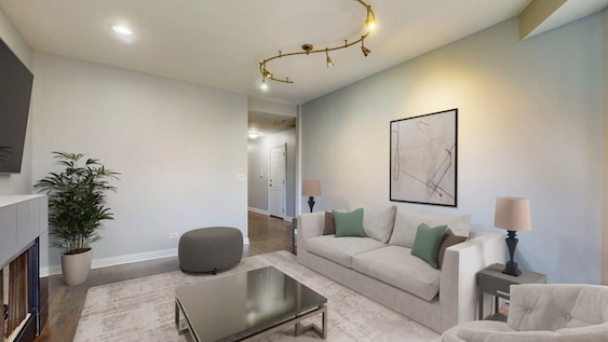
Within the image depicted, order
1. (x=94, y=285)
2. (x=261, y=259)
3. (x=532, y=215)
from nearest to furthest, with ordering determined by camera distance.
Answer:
1. (x=532, y=215)
2. (x=94, y=285)
3. (x=261, y=259)

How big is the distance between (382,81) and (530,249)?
108 inches

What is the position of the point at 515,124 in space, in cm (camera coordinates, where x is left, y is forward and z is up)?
(-209, 249, 46)

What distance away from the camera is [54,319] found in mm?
2397

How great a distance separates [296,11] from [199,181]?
124 inches

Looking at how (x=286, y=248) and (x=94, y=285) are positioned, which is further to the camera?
(x=286, y=248)

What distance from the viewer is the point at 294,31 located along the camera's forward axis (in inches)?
111

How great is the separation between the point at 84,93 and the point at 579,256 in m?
5.80

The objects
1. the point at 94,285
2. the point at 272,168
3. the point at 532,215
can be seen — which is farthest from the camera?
the point at 272,168

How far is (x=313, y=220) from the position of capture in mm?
3704

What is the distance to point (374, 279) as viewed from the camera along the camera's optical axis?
260cm

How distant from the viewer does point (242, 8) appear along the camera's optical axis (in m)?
2.44

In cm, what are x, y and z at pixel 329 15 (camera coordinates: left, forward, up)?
(-25, 251, 148)

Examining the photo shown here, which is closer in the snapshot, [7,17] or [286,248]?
[7,17]

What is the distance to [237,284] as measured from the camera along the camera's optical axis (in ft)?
7.55

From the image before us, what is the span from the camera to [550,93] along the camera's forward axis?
7.43 ft

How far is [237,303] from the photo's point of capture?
77.3 inches

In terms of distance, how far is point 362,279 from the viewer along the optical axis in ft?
8.93

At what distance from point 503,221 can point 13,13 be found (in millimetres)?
4751

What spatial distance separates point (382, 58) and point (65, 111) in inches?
167

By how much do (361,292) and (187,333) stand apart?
5.45 ft

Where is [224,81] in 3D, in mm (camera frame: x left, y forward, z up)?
(1285, 4337, 1452)

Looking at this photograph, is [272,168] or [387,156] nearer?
[387,156]
